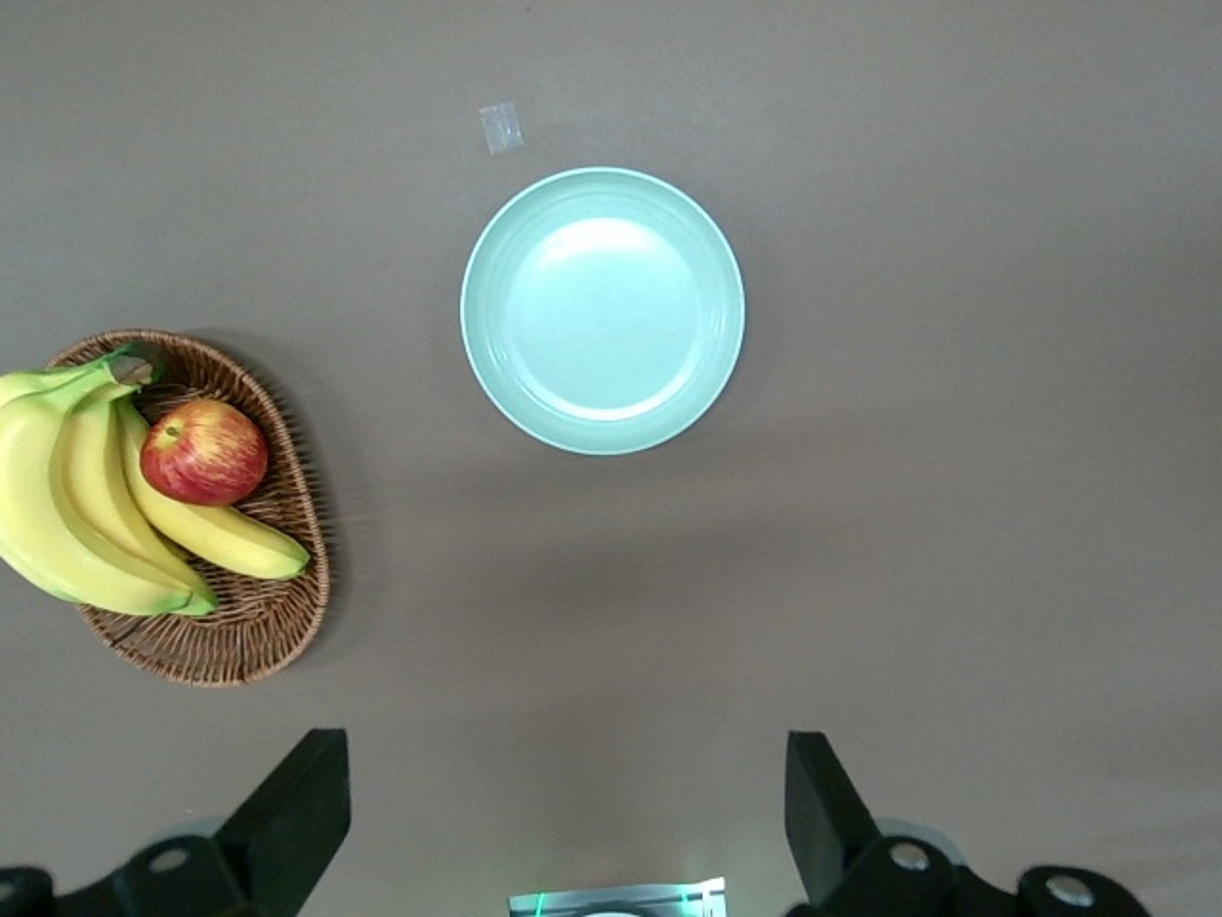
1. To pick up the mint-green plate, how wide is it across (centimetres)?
The estimated width of the mint-green plate is 19.8 centimetres.
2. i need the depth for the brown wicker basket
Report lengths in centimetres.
The distance between the camera and the brown wicker basket comes out to 58.6 centimetres.
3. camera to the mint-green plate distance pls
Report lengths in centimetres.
The distance from the camera to the mint-green plate is 53.2 centimetres.
